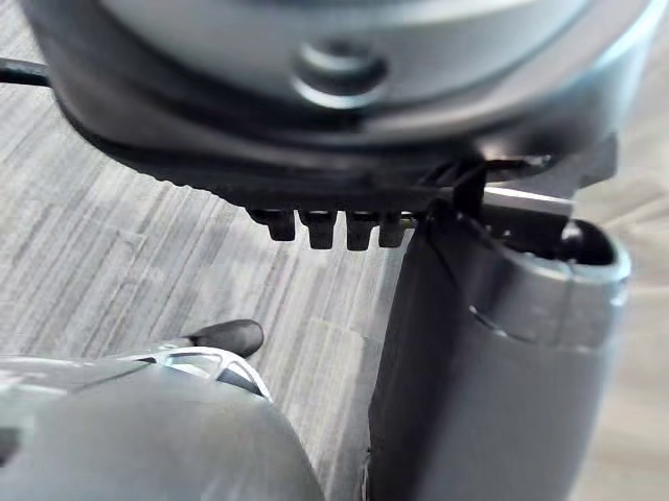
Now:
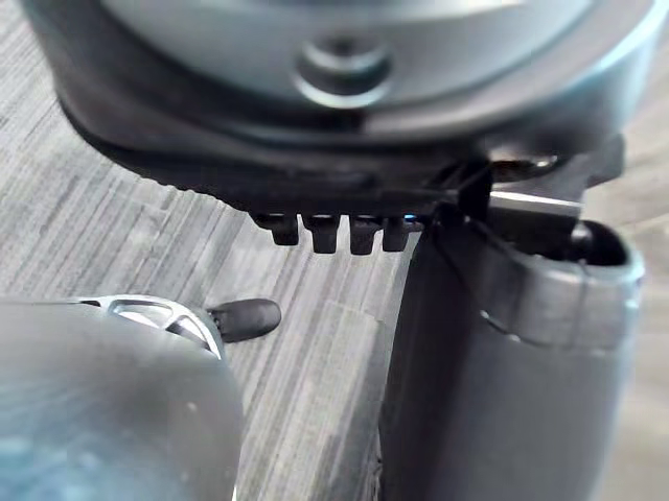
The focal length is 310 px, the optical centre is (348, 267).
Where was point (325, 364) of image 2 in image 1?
[311, 385]
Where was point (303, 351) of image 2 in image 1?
[288, 372]
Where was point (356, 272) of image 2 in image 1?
[341, 288]
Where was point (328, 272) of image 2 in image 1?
[312, 289]
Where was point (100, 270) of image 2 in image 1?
[74, 299]
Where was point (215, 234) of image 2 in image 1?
[193, 257]
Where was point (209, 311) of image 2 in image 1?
[189, 337]
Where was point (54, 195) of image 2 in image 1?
[28, 224]
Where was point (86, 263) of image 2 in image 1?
[59, 292]
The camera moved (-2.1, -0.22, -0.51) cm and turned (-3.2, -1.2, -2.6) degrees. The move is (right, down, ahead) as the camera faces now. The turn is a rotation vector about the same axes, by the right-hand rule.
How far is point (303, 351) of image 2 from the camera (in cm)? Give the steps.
Same point in image 1: (288, 372)
Lens distortion: small
With the camera's turn undone = (288, 372) rotated by (3.2, 1.2, 2.6) degrees = (291, 350)
Disparity in x = 291 - 303 = -12 px
Pixels from centre = 291 - 348 = -57 px
Depth = (focal length * move right - pixels from centre * move ahead) / disparity = (310 * (-2.1) - (-57) * (-0.51)) / (-12) = (-651 - 29.07) / (-12) = -680.07 / (-12) = 56.7 cm
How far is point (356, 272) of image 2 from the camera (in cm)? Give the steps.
Same point in image 1: (341, 288)
Lens distortion: small
With the camera's turn undone = (341, 288) rotated by (3.2, 1.2, 2.6) degrees = (347, 270)
Disparity in x = 347 - 356 = -9 px, too small to triangulate
Depth by eye ~ 61.3 cm
